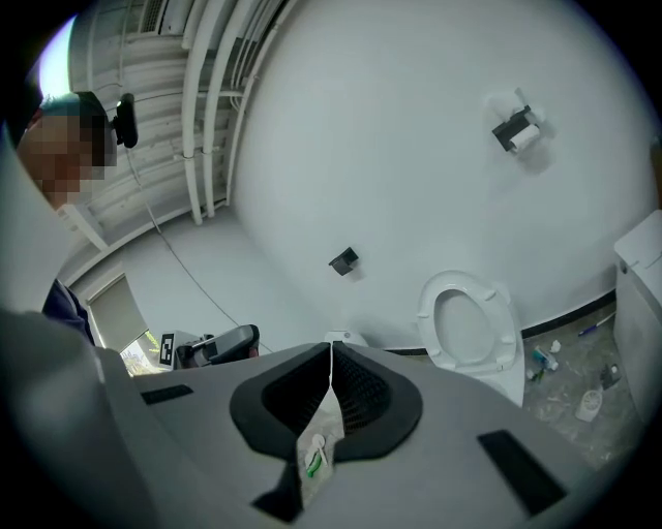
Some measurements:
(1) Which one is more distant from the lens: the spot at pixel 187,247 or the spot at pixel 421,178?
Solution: The spot at pixel 187,247 is more distant.
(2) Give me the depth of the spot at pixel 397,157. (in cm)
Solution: It's about 59.8 cm away.
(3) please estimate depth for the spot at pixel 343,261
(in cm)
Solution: It's roughly 99.3 cm from the lens.
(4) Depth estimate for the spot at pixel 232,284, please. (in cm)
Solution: It's 153.7 cm away.
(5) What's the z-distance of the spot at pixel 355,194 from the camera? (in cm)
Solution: Its depth is about 82.1 cm.
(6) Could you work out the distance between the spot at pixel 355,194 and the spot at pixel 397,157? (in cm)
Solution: approx 29.6 cm
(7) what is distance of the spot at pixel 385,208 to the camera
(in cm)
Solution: That's 76.1 cm.
